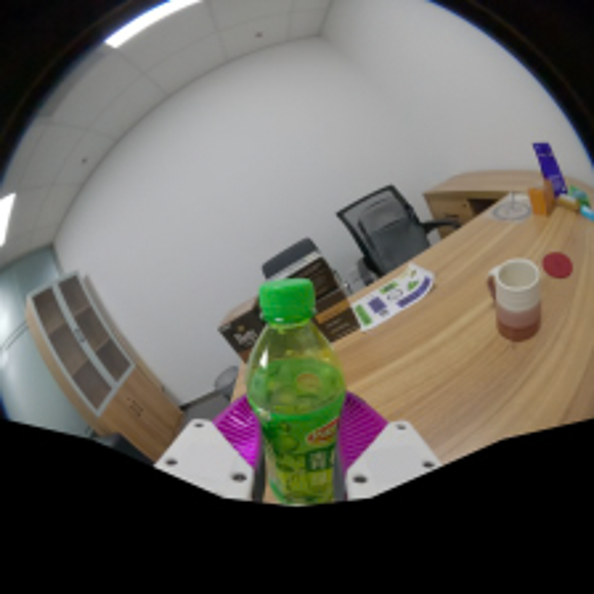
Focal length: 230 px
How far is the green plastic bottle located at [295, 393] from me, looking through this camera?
9 cm
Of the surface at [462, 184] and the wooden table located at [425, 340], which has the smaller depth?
the wooden table located at [425, 340]
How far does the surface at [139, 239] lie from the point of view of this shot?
154 cm
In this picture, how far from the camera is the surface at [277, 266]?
144 cm
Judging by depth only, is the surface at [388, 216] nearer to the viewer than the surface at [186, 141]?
yep
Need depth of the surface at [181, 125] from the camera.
125 cm
